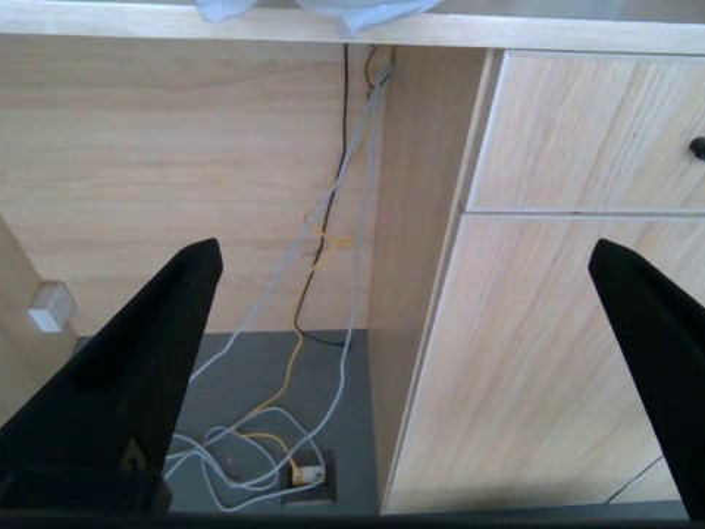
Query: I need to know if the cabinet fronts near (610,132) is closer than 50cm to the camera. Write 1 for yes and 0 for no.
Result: 1
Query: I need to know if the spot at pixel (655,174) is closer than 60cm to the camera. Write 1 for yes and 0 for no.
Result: 1
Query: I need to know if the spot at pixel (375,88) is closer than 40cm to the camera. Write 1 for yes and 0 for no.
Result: 0
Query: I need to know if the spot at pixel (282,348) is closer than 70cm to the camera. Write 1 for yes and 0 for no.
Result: 0
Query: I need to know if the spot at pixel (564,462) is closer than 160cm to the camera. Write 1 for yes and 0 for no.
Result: 1
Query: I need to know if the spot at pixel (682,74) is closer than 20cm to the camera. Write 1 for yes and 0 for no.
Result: 0
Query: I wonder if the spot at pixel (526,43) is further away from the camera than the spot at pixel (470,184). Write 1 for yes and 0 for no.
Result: 0
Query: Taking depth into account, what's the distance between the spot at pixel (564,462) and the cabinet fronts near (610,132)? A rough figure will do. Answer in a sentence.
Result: The distance separating the spot at pixel (564,462) and the cabinet fronts near (610,132) is roughly 56cm.
